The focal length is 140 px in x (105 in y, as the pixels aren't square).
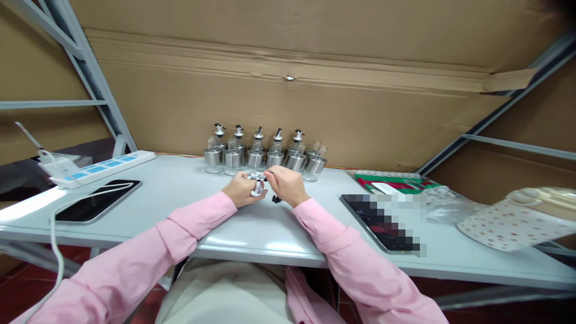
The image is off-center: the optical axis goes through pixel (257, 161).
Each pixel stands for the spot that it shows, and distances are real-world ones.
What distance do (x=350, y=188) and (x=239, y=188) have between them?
363mm

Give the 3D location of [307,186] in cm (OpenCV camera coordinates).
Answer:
(16.1, 10.5, 45.5)

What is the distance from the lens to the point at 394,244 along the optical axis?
0.891ft

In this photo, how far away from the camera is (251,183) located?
0.944 feet

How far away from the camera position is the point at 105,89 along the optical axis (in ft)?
1.35

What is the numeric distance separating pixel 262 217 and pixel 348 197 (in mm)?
246

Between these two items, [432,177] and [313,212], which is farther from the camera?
[432,177]

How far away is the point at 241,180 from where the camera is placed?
0.30 meters

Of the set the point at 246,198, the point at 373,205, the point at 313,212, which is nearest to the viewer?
the point at 313,212

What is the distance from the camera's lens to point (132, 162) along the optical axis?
44.4 centimetres

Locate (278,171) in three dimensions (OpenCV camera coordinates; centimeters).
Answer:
(4.1, 2.7, 26.6)

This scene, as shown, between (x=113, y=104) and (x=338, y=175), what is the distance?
2.633ft

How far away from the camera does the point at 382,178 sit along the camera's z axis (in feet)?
1.67

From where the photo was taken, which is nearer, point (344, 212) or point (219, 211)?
point (219, 211)

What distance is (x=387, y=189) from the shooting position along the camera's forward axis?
44.4 cm

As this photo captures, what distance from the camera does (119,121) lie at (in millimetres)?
478

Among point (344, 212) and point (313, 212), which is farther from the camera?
point (344, 212)

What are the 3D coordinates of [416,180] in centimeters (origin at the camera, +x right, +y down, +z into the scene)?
(58.5, 9.5, 51.9)

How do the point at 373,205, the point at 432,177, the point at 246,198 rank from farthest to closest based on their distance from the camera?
the point at 432,177
the point at 373,205
the point at 246,198

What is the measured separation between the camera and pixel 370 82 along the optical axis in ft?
1.26

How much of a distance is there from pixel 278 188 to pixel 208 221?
0.490 feet

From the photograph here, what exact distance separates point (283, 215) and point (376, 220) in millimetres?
206

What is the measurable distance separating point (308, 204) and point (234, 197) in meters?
0.14
